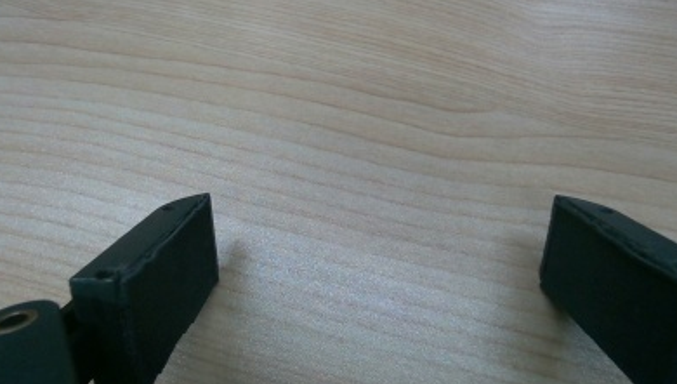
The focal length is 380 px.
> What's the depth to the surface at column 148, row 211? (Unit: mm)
113 mm.
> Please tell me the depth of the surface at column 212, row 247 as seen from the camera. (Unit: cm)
Maybe 8.4 cm.
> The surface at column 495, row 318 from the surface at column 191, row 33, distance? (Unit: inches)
My estimate is 5.6 in.
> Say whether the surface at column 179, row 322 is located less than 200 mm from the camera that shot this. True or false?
True
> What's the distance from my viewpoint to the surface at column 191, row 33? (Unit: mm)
143 mm, roughly.
